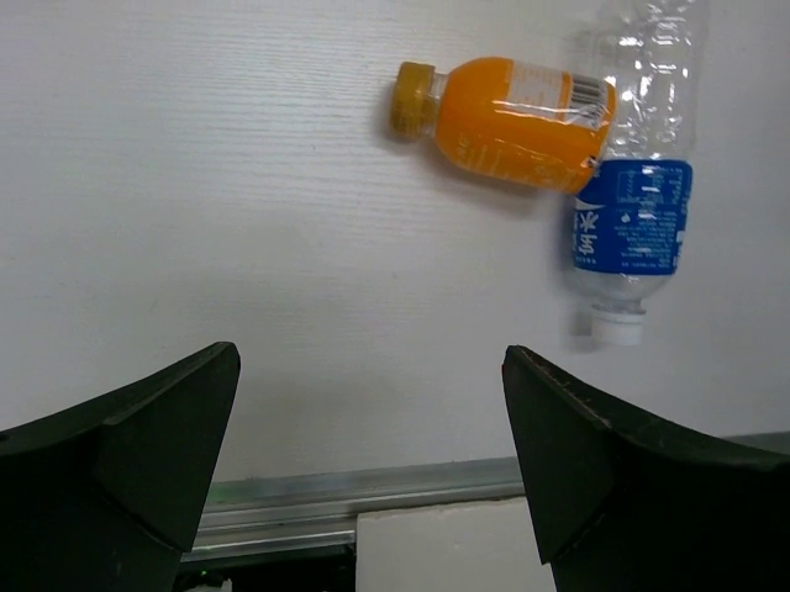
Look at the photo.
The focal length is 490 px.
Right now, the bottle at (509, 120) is 168 millimeters from the gripper tips.
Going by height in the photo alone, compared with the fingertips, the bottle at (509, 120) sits higher.
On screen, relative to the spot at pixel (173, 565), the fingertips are higher.
